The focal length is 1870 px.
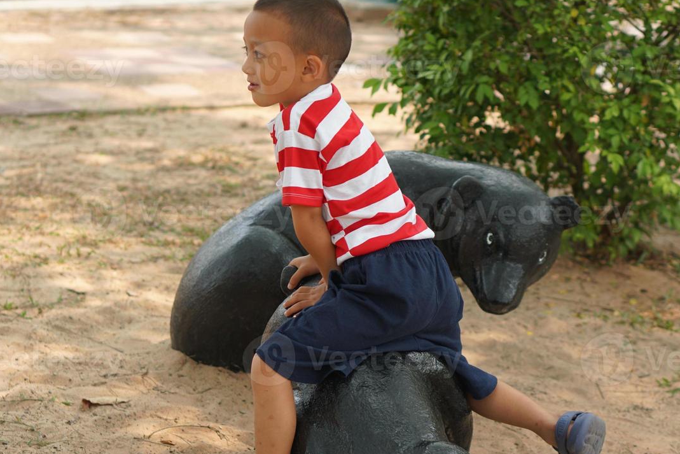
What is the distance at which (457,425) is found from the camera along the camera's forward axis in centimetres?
678

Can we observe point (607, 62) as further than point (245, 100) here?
No

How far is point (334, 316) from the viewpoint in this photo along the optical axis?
600cm

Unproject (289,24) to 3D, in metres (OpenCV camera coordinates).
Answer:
(-0.16, -0.64, 5.90)

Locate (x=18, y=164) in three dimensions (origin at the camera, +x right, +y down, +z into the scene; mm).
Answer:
(-2429, -471, 14132)

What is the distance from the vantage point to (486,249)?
770cm

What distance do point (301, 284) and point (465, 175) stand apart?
1.15 m

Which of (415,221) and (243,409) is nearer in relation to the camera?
(415,221)

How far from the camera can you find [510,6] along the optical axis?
11247 millimetres

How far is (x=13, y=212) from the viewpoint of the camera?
12.4m

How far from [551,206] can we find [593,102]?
331 cm

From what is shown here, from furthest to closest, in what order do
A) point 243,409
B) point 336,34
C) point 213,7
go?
point 213,7 > point 243,409 > point 336,34

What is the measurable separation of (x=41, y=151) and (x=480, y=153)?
4.36 meters

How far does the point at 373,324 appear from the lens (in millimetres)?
6028

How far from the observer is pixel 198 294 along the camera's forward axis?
8576 millimetres

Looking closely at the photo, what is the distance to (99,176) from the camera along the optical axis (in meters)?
13.9

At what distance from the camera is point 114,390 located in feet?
27.8

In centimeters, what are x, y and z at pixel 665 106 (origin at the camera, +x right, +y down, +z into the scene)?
(192, -71, 1105)

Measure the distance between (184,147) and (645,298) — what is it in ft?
16.7

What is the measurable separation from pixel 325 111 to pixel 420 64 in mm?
5957

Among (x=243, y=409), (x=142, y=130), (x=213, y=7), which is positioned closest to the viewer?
(x=243, y=409)

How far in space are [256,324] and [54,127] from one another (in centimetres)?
786

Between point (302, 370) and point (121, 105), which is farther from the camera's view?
point (121, 105)
